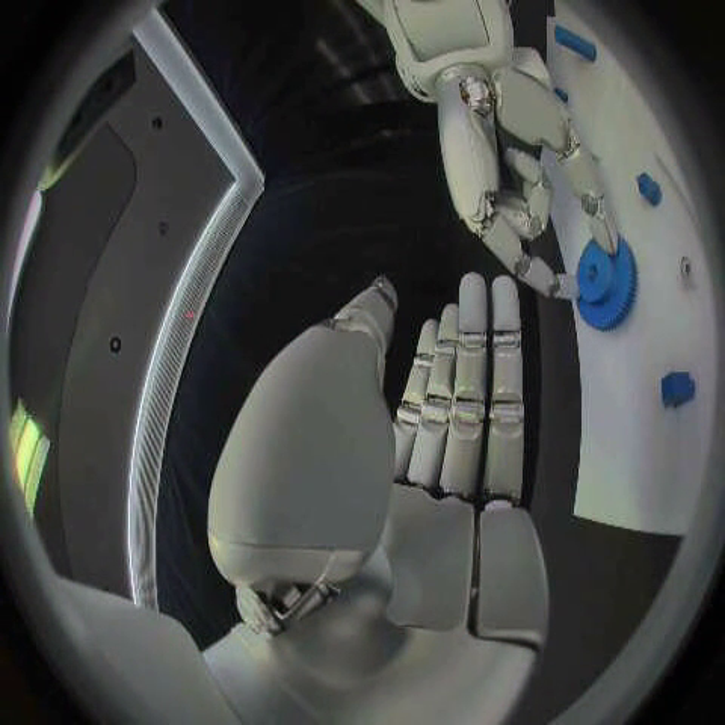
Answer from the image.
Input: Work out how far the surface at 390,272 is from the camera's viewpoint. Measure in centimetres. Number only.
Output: 65.1
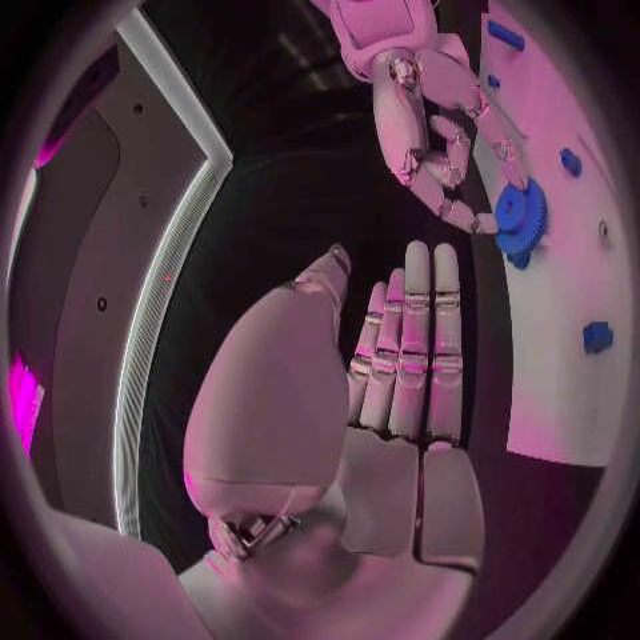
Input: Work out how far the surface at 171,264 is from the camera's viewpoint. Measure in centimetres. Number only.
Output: 99.5
